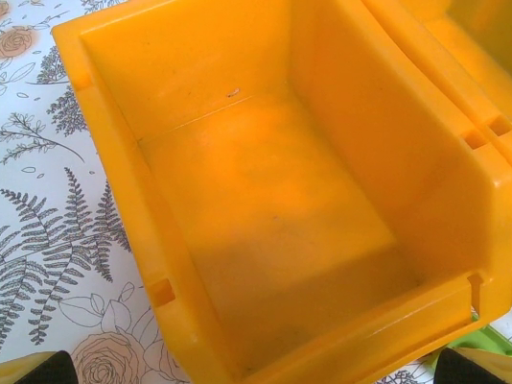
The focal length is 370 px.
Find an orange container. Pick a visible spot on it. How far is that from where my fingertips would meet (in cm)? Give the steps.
Where the fingertips would meet: at (254, 367), depth ~ 9.4 cm
Orange container: at (317, 210), depth ~ 20.0 cm
Forward = object depth - fingertip depth = 20.0 - 9.4 = 10.6 cm
Right of the fingertips ~ 3.6 cm
Down from the fingertips ~ -4.5 cm
Distance = sqrt(forward**2 + right**2 + down**2) = sqrt(10.6**2 + 3.6**2 + (-4.5)**2) = 12.1 cm
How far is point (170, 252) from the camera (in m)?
0.124
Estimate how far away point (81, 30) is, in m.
0.158
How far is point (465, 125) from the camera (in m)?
0.125
